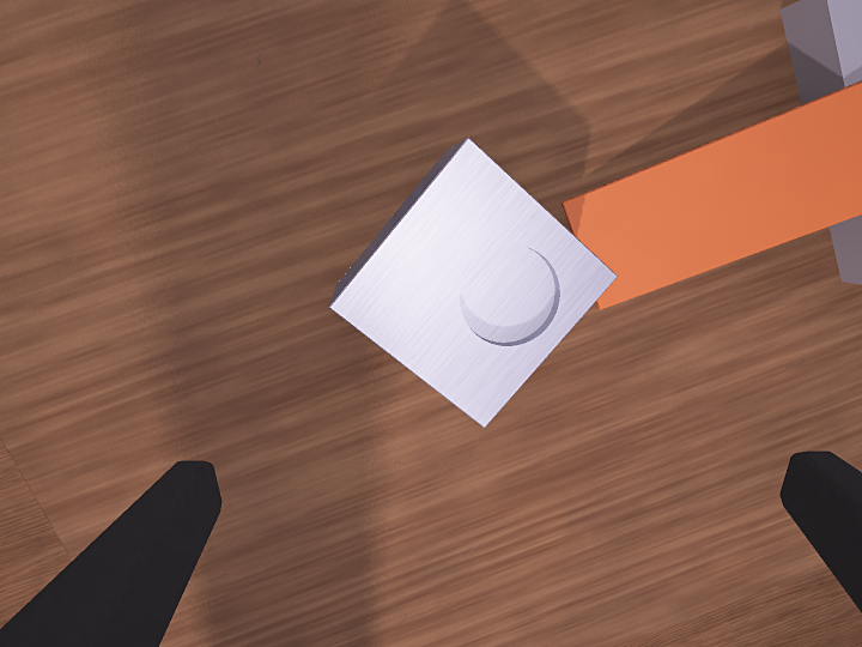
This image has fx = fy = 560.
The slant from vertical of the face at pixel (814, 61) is 0 deg.
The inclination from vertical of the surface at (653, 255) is 78 deg.
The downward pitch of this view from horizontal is 76 deg.
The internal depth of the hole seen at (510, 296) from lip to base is 0.6 cm.
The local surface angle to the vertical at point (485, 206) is 90 deg.
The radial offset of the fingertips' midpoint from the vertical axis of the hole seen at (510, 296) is 3.4 cm.
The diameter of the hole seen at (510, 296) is 3.9 cm.
